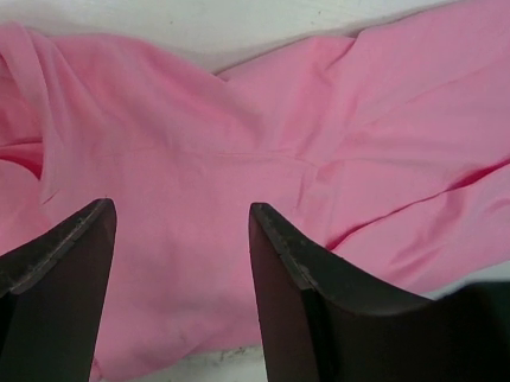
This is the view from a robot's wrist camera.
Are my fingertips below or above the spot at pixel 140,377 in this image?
above
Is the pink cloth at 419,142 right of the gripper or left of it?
right
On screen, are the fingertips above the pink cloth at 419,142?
no
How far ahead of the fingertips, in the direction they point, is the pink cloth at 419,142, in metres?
about 0.172 metres
